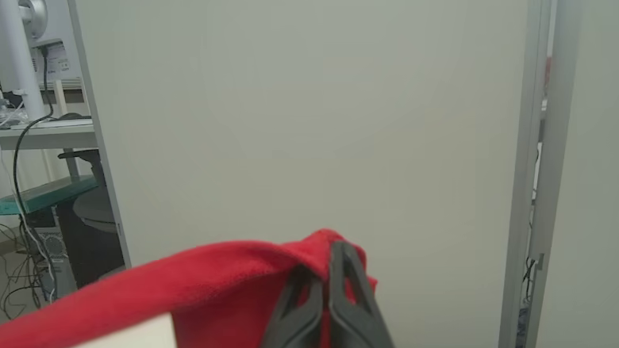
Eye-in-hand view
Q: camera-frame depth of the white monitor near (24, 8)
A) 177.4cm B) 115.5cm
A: B
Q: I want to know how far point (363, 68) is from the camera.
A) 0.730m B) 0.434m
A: A
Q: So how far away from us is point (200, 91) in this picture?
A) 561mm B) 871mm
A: B
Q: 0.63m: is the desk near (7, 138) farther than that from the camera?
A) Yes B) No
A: A
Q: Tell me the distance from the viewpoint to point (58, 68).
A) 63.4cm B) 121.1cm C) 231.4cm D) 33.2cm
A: B
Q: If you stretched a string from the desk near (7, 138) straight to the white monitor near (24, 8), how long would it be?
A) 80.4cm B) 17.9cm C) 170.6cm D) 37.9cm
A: D
